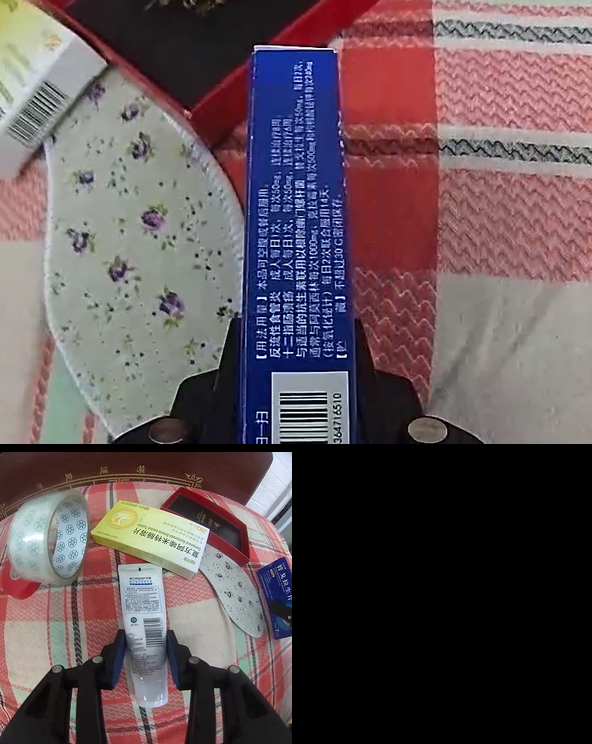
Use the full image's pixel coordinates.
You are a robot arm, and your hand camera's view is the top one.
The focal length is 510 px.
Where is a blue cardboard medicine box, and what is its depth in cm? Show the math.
Position in the image: (295, 299)
Endpoints: (241, 339), (356, 339)
Apparent size = 356 - 241 = 115 px
Real size ~ 1.9 cm
Depth = focal length * real size / apparent size = 510 * 1.9 / 115 = 8.4 cm
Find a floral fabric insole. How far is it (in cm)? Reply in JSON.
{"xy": [133, 233], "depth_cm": 16.4}
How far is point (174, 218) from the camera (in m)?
0.164
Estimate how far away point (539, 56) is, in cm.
16.2
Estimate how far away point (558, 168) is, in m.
0.140
